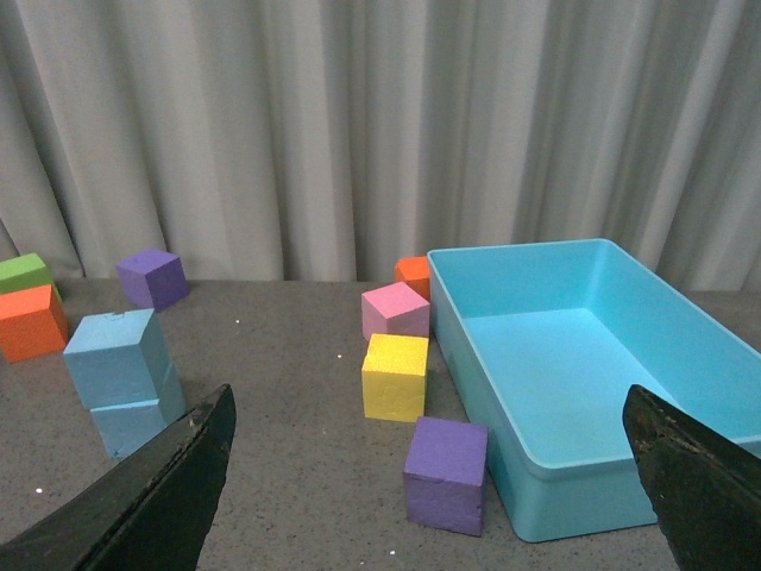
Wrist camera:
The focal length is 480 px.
**So to get the pink cube at 395,309 to the purple cube at 445,469, are we moving it closer to the camera or farther from the camera?
(a) farther (b) closer**
b

**For reaching the purple cube at 445,469, does the pink cube at 395,309 go up or down in the picture?
(a) up (b) down**
b

**I need to know whether the purple cube at 445,469 is narrow enough for fingers that open to 9cm. Is it?
(a) Yes (b) No**
a

